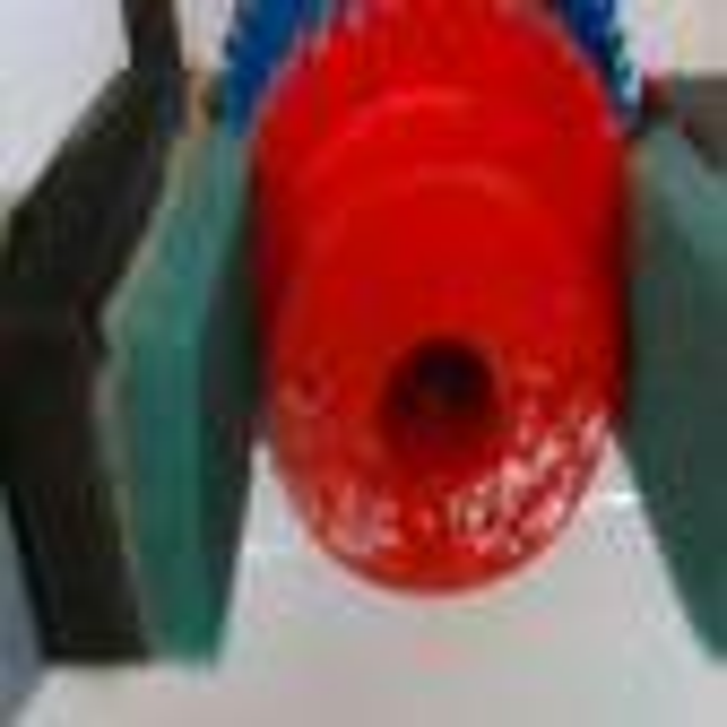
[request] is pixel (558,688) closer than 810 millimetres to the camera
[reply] yes
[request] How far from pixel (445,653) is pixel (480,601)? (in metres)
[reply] 0.041 metres
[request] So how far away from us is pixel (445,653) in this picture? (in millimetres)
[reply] 372 millimetres
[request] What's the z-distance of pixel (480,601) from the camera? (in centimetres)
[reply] 36.8 centimetres
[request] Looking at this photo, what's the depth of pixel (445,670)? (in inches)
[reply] 14.8 inches
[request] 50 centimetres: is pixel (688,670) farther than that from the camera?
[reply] no
